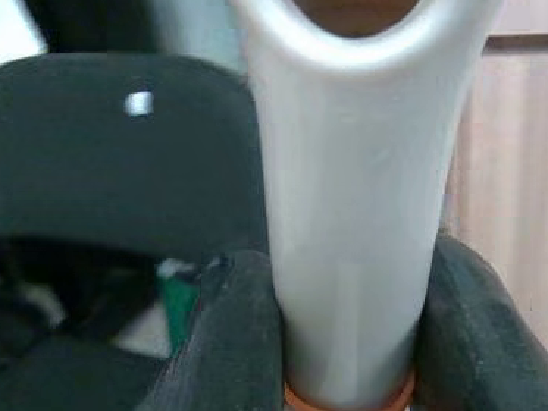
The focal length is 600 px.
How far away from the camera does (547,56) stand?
58.6cm

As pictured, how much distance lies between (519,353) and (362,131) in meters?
0.030

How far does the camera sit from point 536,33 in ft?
1.904

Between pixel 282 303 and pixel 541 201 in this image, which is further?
pixel 541 201

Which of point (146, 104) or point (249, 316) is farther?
point (146, 104)

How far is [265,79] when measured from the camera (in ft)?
0.201

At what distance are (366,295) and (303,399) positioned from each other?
23 mm

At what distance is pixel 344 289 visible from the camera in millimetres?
71

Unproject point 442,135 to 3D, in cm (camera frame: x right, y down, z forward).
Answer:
(1.8, -0.7, 6.3)

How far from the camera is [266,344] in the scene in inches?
2.81

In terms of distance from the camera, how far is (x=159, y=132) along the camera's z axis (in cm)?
53.6

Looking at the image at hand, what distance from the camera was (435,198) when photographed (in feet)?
0.224

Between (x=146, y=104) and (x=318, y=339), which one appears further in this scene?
(x=146, y=104)

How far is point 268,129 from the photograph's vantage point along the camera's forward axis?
0.214ft

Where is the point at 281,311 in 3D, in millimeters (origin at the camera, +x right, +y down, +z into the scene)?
(1, 14, 80)

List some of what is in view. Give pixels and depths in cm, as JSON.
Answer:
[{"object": "broom handle", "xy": [357, 182], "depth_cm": 6.3}]

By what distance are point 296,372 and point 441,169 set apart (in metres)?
0.035
